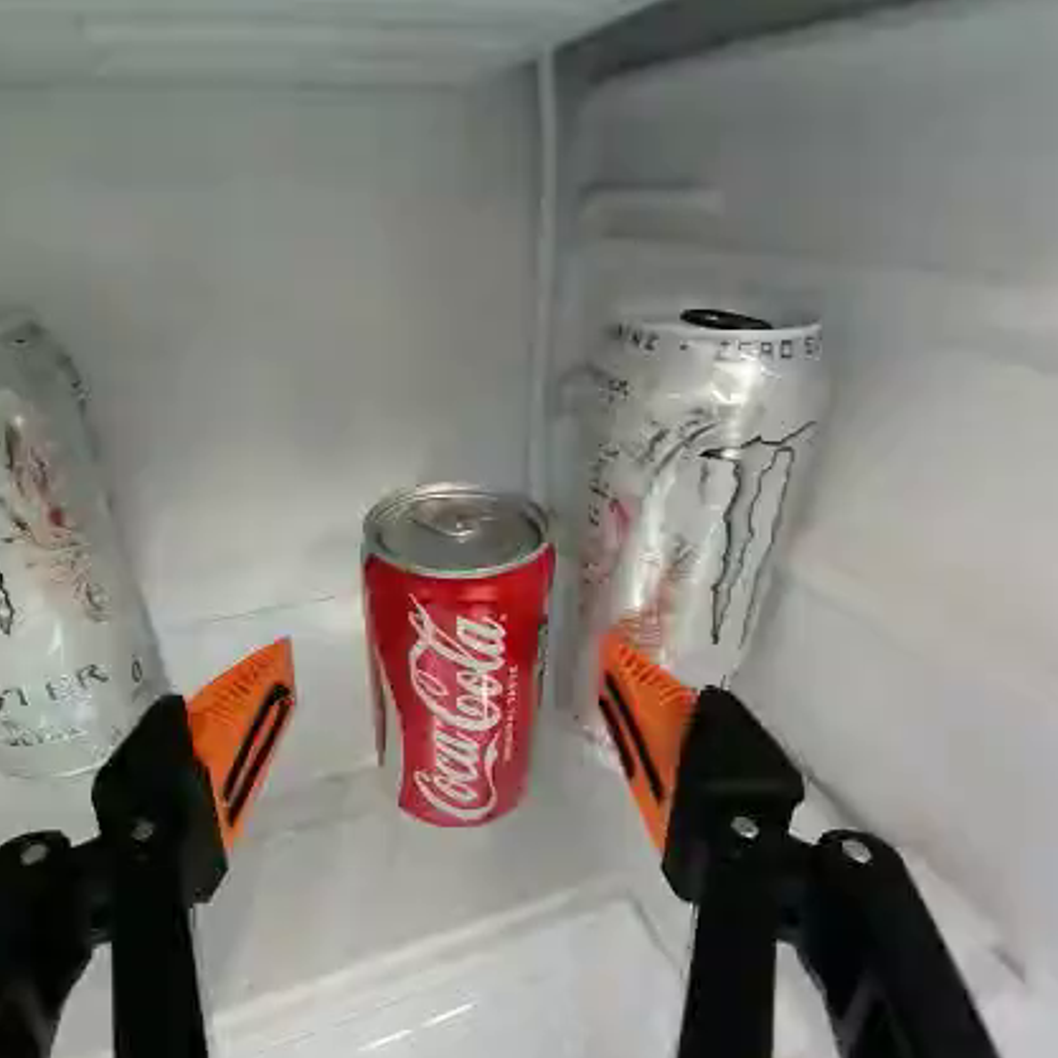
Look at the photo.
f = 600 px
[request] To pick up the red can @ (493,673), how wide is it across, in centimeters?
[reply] It measures about 5.0cm.
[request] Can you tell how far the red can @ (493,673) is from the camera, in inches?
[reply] 6.6in from the camera.
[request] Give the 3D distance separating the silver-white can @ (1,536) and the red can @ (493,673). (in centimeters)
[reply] About 14.6cm apart.
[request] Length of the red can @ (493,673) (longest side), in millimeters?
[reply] Approximately 110mm.
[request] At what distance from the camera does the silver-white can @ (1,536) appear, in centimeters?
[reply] The depth is 17.2cm.
